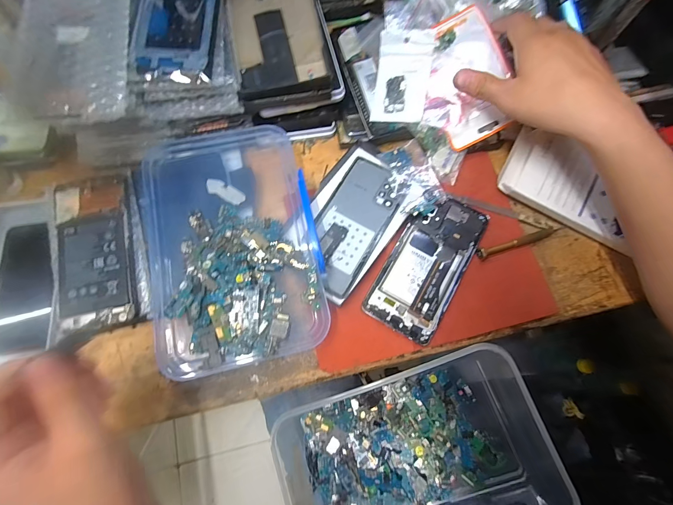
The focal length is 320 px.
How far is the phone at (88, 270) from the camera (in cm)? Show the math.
Edges: (82, 184), (95, 331)
Actual span across the view ≈ 15.3 cm
Span in the image = √((95 − 82)² + (331 − 184)²) = 148 px
Depth = focal length × actual span / span in the image = 320 × 15.3 / 148 = 33.1 cm
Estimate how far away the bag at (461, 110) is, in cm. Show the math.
Edges: (470, 5), (464, 149)
Actual span across the view ≈ 16.0 cm
Span in the image = √((470 − 464)² + (149 − 5)²) = 144 px
Depth = focal length × actual span / span in the image = 320 × 16.0 / 144 = 35.6 cm
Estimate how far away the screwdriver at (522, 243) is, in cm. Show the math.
Edges: (477, 256), (559, 229)
Actual span across the view ≈ 9.5 cm
Span in the image = √((559 − 477)² + (256 − 229)²) = 86 px
Depth = focal length × actual span / span in the image = 320 × 9.5 / 86 = 35.3 cm
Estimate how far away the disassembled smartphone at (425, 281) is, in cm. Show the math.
Edges: (458, 200), (391, 329)
Actual span across the view ≈ 15.5 cm
Span in the image = √((458 − 391)² + (329 − 200)²) = 145 px
Depth = focal length × actual span / span in the image = 320 × 15.5 / 145 = 34.2 cm
